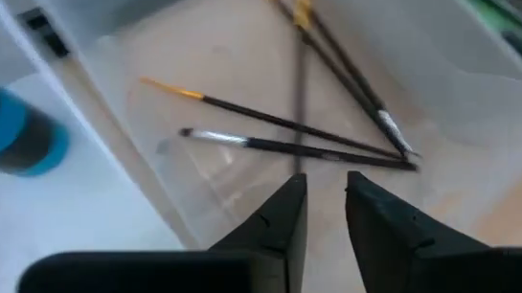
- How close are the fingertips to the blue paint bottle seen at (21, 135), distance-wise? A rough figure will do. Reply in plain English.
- Straight-line range from the fingertips to the blue paint bottle seen at (21, 135): 13 centimeters.
